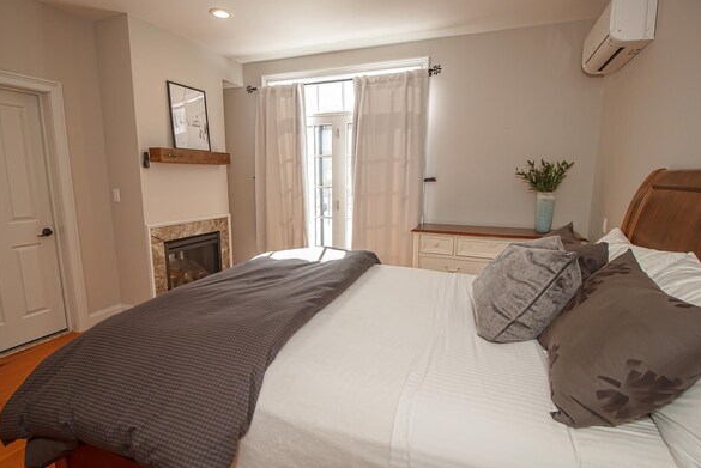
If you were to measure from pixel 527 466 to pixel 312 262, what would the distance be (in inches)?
62.9

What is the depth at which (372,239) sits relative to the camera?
3634mm

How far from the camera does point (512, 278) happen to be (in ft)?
4.43

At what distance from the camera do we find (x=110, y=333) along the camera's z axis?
50.8 inches

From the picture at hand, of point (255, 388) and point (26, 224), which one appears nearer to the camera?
point (255, 388)

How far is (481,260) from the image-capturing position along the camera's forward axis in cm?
301

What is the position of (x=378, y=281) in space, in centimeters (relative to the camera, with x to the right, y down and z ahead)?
(16, 28, 202)

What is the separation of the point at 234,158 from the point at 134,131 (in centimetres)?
138

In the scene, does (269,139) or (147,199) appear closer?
(147,199)

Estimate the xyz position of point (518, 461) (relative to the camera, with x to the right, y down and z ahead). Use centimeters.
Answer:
(39, 53, 81)

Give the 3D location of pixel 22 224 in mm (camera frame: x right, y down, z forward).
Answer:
(-2537, -74, 2608)

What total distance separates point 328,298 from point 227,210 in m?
2.70

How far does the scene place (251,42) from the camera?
11.2ft

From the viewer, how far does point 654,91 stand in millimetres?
1977

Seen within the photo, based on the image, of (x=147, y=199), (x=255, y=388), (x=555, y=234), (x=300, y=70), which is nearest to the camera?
(x=255, y=388)

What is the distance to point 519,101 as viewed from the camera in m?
3.16

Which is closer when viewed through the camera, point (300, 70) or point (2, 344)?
point (2, 344)

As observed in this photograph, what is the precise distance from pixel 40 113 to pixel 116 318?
7.74 feet

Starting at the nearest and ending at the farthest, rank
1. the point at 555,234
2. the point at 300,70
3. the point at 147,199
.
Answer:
the point at 555,234 < the point at 147,199 < the point at 300,70

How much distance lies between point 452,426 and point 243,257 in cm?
383

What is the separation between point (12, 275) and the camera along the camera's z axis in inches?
101

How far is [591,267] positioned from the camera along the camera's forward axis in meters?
1.31

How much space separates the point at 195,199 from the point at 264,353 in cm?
282
